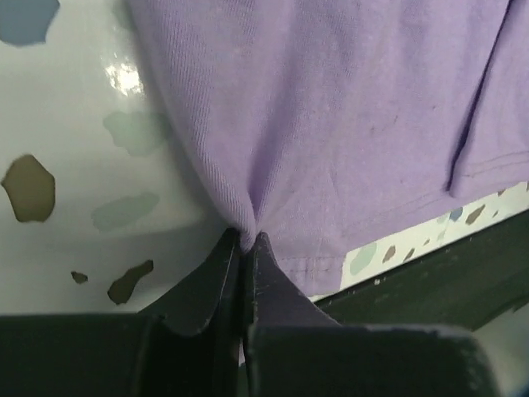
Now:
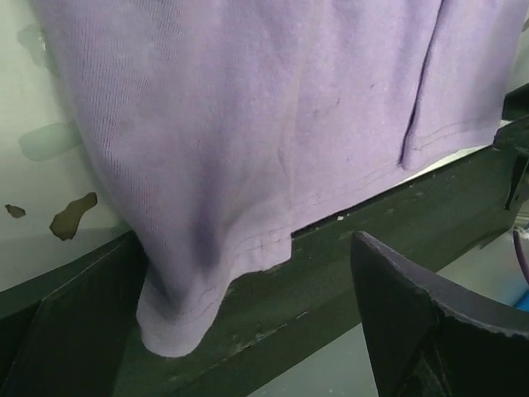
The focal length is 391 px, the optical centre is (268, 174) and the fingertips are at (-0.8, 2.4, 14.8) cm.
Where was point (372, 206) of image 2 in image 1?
[407, 270]
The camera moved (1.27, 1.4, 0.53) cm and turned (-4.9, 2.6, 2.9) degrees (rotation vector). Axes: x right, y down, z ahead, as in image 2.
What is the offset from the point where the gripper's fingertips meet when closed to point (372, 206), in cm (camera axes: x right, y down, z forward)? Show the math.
Same point in image 1: (407, 270)
Lens distortion: small
Corrected for the turn = (407, 270) rotated by (4.9, -2.6, -2.9) degrees = (389, 228)
Shift in y = 228 - 206 = 22 px
Pixels from centre = 228 - 174 = 54 px
Depth = (focal length * move down - pixels from centre * move ahead) / shift = (391 * 1.4 - 54 * 0.53) / 22 = (547.4 - 28.62) / 22 = 518.78 / 22 = 23.6 cm
Right of the camera = (x - centre x) * depth / focal length = (372 - 268) * 23.6 / 391 = 6.3 cm
Down from the camera = (y - centre y) * depth / focal length = (206 - 174) * 23.6 / 391 = 1.9 cm
Offset = (right, down, depth) - fingertips = (6.3, 1.9, 23.6) - (-0.8, 2.4, 14.8) = (7.1, -0.5, 8.8) cm
Is that point where the fingertips would close? no
